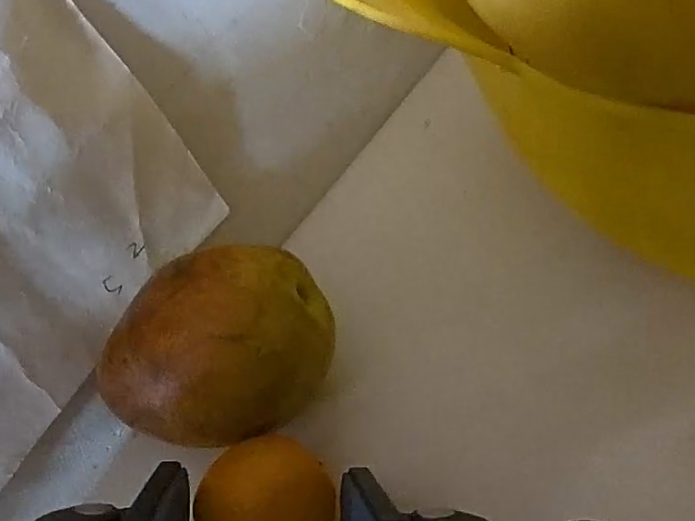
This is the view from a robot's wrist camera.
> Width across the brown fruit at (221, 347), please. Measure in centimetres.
About 5.0 cm
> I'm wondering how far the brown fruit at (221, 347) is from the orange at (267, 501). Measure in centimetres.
About 3.7 cm
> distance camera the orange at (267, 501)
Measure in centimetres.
About 15.4 cm
